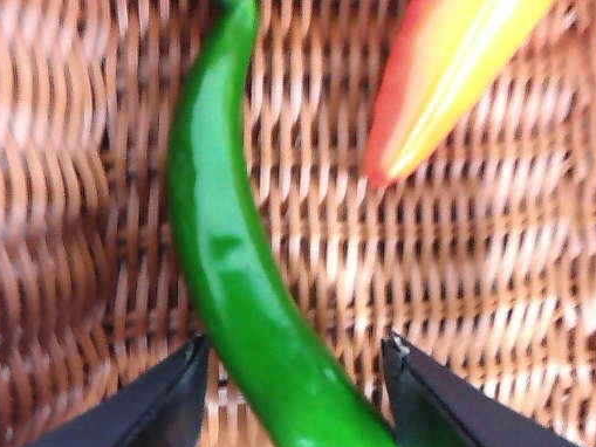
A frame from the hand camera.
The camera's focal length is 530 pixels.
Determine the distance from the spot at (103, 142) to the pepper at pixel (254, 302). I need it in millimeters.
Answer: 64 mm
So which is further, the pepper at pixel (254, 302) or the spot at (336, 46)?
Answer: the spot at (336, 46)
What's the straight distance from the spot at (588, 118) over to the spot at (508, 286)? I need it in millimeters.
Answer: 54 mm
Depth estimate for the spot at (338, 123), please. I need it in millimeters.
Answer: 154 mm
